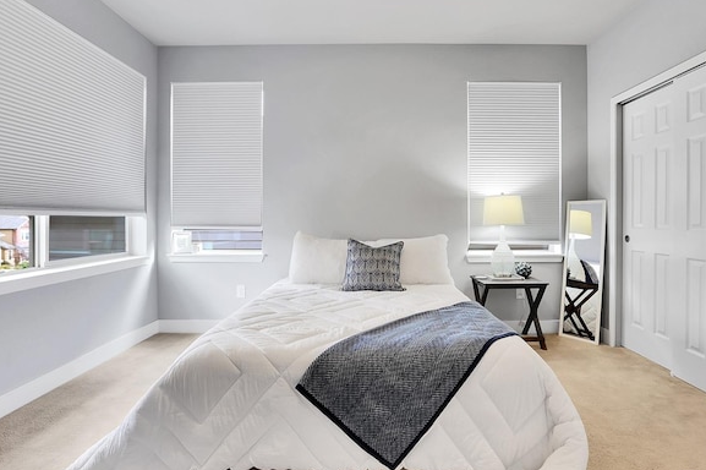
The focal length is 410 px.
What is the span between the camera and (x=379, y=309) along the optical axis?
2.41 m

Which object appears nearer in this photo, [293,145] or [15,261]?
[15,261]

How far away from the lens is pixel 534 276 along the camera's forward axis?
4.00 metres

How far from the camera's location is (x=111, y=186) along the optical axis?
3.45 m

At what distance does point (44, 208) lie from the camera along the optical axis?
276 cm

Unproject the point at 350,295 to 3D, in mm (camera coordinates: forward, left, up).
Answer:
(2845, 14, -418)

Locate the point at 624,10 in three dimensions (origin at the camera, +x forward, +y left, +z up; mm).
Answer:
(3267, -2242, 1851)

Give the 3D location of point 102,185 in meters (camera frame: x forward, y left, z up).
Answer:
(3.33, 2.00, 0.40)

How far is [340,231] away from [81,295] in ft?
7.05

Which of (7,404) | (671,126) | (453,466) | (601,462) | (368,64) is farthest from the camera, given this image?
(368,64)

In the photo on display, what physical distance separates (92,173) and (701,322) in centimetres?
449

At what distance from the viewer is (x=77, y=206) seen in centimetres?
308

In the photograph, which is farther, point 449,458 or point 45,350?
point 45,350

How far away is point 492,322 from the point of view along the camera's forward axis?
6.73ft

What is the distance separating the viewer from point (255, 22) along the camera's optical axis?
355cm

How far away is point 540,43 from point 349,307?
327 centimetres

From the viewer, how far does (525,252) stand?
13.2ft

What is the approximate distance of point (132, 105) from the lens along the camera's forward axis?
147 inches

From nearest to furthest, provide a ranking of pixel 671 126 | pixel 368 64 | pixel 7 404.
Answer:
pixel 7 404, pixel 671 126, pixel 368 64

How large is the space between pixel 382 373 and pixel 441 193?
8.52 feet

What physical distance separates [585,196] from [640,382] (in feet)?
6.03

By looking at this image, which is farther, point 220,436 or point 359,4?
point 359,4

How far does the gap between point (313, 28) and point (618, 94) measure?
2.74 meters
